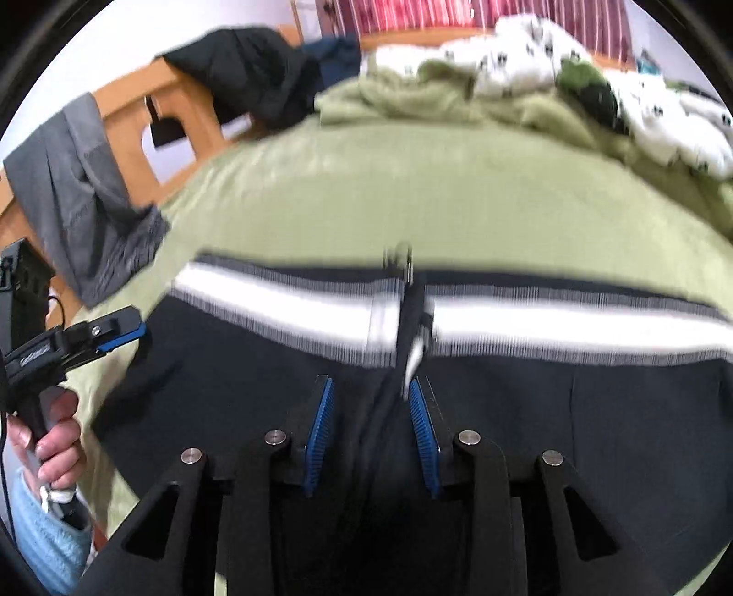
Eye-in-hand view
The distance between the camera and the spot at (197, 345) comes out to 20.9 cm.
The distance between the lens and the spot at (502, 394) is 14.3 cm.
In the real scene, the spot at (463, 347) and the spot at (325, 350) are separated by 8.9 cm, point to point.
In this image, the depth of the spot at (463, 347) is roughly 16.9 cm.
The vector from the spot at (197, 345) to the spot at (502, 394) has a length of 23.4 cm.
Measured from the camera, the spot at (470, 134) is 45.3 cm away.
